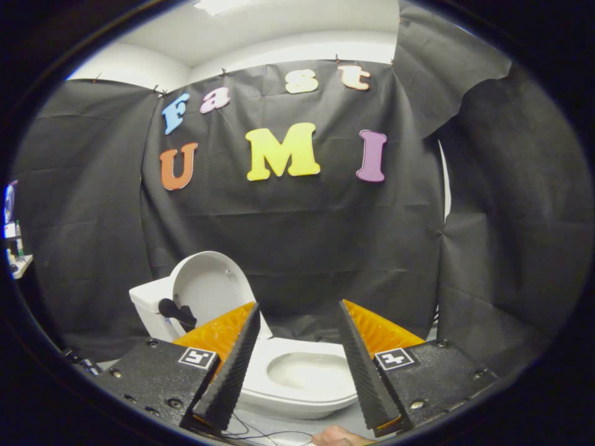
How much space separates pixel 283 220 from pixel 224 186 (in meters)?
0.427

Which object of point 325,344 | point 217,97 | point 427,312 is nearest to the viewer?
point 325,344

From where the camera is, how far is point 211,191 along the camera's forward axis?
1.123m

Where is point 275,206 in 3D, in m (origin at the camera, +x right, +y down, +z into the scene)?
(-0.118, -0.101, 1.062)

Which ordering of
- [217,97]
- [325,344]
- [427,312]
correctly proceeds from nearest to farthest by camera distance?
[325,344]
[427,312]
[217,97]

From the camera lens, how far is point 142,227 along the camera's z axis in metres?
1.195

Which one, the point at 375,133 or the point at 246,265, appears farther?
the point at 246,265

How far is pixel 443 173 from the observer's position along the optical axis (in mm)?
745

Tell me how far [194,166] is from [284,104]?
0.714 metres

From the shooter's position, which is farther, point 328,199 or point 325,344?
point 328,199

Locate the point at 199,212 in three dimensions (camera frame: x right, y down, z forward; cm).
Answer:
(-61.2, -7.9, 114.6)

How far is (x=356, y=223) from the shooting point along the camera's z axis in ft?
3.354

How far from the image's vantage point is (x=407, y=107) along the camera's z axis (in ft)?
2.643

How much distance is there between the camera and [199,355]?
6.5 centimetres

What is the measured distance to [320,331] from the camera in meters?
1.126

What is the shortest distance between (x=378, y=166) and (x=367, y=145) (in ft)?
0.480

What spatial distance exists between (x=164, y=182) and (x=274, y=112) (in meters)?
0.928

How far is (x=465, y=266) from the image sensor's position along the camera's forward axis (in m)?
0.573

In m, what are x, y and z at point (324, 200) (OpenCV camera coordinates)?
(0.138, -0.134, 1.020)

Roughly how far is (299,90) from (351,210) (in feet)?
3.011

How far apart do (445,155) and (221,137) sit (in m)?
1.264

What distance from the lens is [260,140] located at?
103.0 cm
